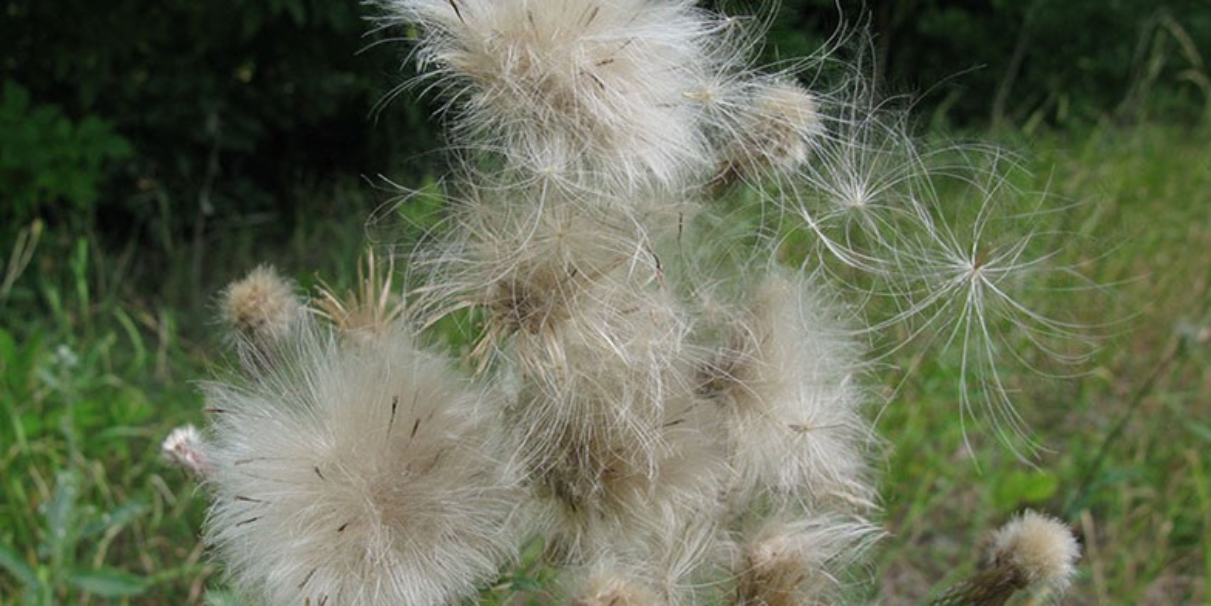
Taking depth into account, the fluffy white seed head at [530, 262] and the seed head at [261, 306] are 53mm apart.
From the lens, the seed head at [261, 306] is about 293mm away.
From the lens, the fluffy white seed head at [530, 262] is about 268mm away.
